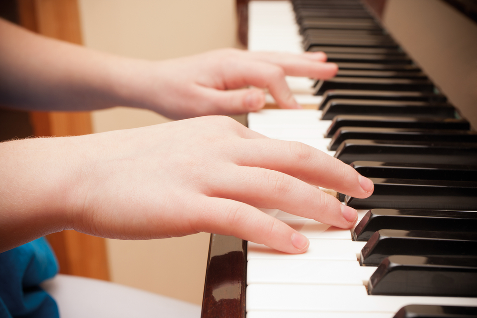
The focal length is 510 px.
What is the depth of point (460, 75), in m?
0.329
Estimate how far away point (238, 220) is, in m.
0.225
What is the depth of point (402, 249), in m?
0.223
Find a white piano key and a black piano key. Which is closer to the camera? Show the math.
White piano key: at (307, 271), depth ≈ 22.0 cm
Black piano key: at (395, 123), depth ≈ 31.1 cm
Compare the depths: 22.0 < 31.1
Answer: white piano key
